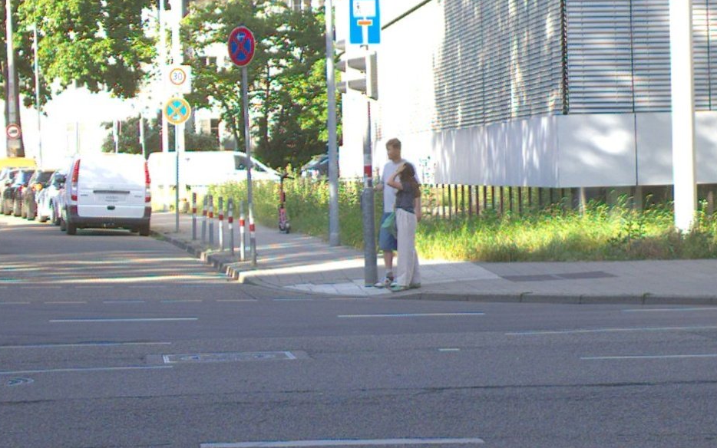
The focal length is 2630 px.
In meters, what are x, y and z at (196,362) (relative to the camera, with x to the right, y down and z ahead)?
(-1.22, 1.04, 19.88)

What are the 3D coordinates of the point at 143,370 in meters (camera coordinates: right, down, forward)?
(-1.57, 1.06, 19.16)

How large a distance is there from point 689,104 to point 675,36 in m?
1.12

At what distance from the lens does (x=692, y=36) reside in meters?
42.2

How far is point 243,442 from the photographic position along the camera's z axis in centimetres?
1404

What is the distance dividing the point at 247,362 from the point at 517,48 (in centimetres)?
3128

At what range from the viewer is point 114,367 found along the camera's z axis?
63.1 feet

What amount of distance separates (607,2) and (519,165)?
7.89 m

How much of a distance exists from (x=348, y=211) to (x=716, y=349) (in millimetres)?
32078

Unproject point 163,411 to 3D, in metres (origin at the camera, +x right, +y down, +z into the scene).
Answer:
(-1.18, 1.13, 15.93)

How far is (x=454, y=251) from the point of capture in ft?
123

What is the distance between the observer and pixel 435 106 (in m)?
66.5

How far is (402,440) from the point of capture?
45.9 ft

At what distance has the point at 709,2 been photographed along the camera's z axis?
125 ft

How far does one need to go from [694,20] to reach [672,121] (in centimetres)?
167

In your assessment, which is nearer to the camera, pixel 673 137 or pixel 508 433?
pixel 508 433

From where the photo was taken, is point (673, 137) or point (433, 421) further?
point (673, 137)

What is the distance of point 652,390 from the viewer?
16.8 m

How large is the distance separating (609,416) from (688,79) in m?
27.6

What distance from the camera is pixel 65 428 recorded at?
1497 centimetres
